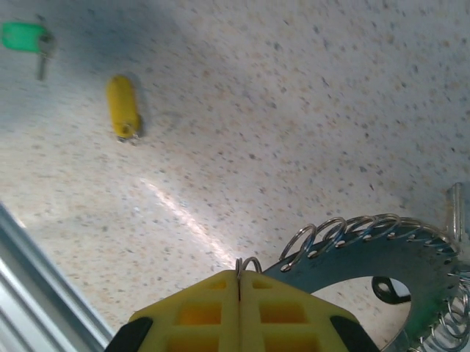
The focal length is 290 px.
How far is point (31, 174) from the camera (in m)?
0.255
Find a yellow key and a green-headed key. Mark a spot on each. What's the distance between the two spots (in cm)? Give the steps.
Yellow key: at (126, 121), depth ≈ 21.8 cm
Green-headed key: at (20, 36), depth ≈ 24.5 cm
Gap in the image plane ≈ 12.9 cm
Depth gap = 24.5 − 21.8 = 2.7 cm
Distance = √(gap in the image plane² + depth gap²) = √(12.9² + 2.7²) = 13.2 cm
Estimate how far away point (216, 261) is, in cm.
20.9
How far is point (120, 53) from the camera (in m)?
0.223
